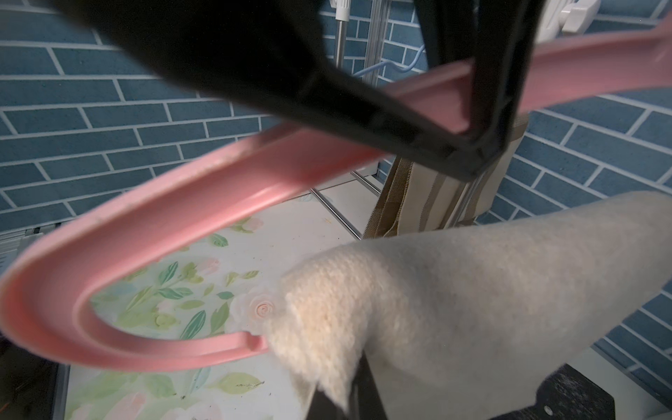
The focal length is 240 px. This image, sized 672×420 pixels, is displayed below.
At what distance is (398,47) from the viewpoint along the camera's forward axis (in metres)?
0.615

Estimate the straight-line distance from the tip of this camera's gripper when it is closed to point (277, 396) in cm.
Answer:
29.0

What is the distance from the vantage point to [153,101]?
464 millimetres

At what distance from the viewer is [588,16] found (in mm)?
220

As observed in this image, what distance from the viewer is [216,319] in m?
0.380

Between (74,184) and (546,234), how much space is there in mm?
726

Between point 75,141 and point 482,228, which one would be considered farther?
point 75,141

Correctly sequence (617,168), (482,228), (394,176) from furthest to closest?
(617,168) > (394,176) > (482,228)

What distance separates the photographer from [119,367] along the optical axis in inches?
3.51

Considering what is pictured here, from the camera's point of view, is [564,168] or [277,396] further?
[564,168]

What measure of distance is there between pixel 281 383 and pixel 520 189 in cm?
54.1

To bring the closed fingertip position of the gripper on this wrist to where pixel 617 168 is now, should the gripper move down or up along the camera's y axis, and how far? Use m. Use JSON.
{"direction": "up", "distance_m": 0.123}

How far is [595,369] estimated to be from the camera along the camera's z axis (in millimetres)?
403

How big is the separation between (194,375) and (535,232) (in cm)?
40.9

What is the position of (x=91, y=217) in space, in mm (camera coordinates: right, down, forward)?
(-56, 0, 53)

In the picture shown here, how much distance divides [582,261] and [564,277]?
17mm

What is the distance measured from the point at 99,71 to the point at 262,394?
0.556 metres

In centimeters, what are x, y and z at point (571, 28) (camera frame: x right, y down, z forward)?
(22.4, -17.1, 22.7)

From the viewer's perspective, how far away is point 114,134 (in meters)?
0.458

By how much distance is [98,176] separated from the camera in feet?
1.577

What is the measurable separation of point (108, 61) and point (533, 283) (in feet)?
2.080

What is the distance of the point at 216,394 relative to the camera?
12.13 inches

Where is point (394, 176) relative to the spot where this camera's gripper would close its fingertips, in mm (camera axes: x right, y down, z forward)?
(69, -99, 202)

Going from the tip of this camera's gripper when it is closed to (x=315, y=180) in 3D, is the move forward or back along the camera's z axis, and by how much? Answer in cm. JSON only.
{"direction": "back", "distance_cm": 3.6}

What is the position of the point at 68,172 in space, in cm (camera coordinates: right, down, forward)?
(-51.9, -8.2, 45.2)

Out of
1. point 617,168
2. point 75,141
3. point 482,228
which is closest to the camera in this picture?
point 482,228

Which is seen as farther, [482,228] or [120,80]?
[120,80]
